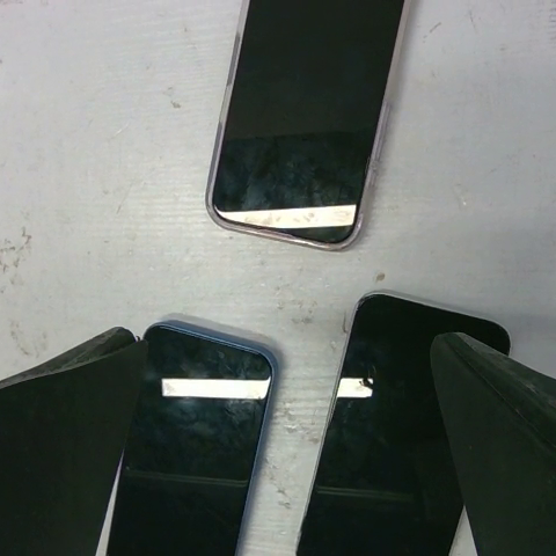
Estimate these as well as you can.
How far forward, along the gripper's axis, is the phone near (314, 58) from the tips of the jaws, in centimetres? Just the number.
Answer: 14
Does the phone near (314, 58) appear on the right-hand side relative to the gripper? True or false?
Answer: True
